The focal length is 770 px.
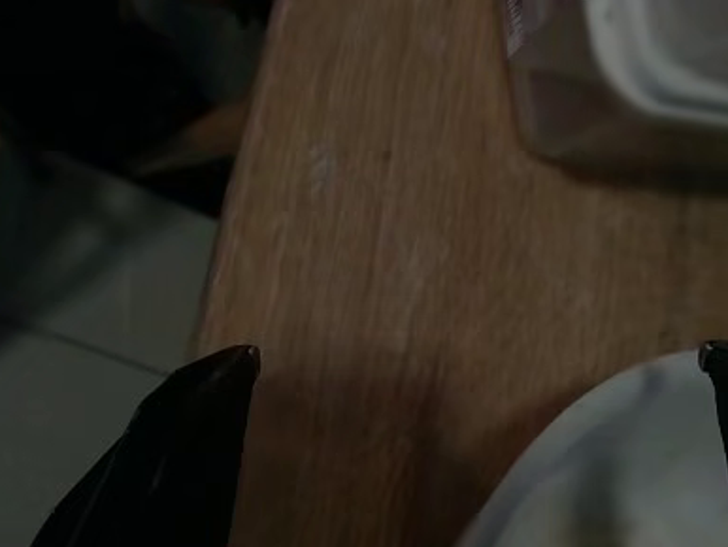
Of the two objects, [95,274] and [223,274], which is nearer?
[223,274]

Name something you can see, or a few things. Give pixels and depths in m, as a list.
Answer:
- light wooden table [381,280]: 0.211 m
- round white plate [606,544]: 0.221 m

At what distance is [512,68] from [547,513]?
0.135 m

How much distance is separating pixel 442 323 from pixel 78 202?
0.802 meters

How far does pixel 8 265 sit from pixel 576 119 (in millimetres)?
809

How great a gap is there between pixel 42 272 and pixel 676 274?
79.4 cm

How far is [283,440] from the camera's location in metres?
0.192

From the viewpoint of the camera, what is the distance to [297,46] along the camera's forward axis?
0.715 feet

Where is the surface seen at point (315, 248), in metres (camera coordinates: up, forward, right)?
(0.007, 0.206, -0.013)

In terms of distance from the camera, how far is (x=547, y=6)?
217mm

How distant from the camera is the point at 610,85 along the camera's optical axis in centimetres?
18.8

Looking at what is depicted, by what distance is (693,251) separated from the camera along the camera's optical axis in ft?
0.864

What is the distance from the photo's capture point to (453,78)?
0.236 meters

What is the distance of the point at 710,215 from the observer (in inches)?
10.67

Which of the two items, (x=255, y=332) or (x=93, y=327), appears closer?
(x=255, y=332)

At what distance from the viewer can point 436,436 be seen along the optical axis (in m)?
0.208

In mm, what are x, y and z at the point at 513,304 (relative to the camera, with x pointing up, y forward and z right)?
(-9, 227, 45)

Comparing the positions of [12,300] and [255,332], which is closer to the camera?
[255,332]
